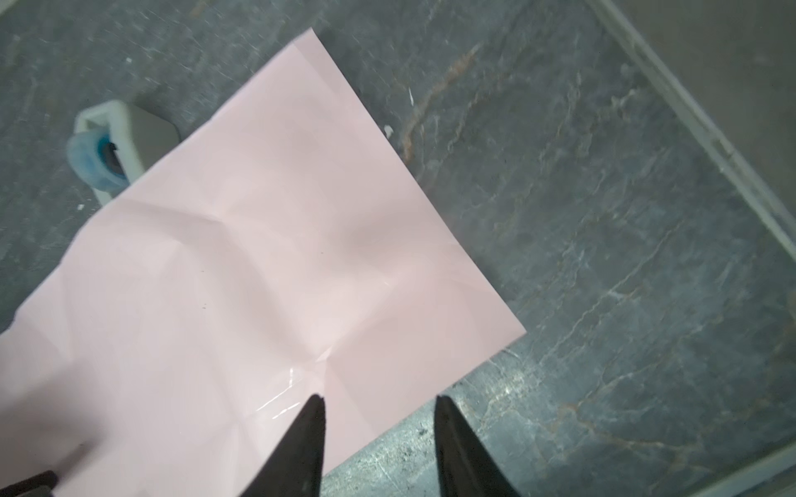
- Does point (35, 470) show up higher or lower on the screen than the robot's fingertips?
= lower
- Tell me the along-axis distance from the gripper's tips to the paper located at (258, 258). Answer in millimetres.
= 159
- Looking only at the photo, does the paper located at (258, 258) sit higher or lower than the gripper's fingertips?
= higher
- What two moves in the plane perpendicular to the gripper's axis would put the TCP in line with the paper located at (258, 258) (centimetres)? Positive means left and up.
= 10.8, -3.2
